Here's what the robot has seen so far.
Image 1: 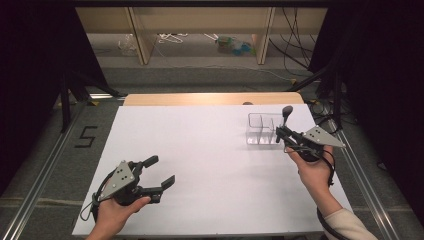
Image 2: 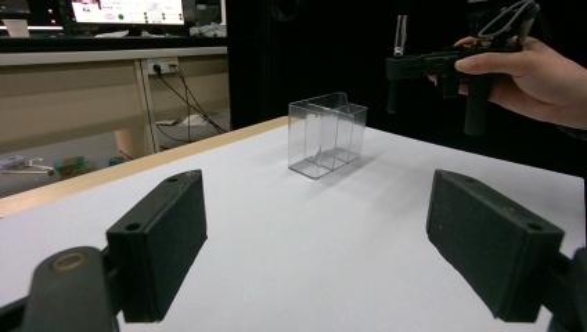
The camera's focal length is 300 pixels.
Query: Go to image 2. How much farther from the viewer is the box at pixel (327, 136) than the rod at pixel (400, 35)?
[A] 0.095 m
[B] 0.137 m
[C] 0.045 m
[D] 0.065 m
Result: [D]
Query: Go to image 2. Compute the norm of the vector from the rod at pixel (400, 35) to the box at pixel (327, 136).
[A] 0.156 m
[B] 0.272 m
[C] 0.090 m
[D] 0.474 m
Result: [A]
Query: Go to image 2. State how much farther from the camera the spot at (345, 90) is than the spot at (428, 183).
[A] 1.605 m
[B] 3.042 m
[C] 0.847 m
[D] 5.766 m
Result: [C]
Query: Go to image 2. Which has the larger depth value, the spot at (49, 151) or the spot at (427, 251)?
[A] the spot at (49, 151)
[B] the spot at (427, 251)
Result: [A]
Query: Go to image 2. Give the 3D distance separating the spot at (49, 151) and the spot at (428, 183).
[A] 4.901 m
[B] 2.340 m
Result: [B]
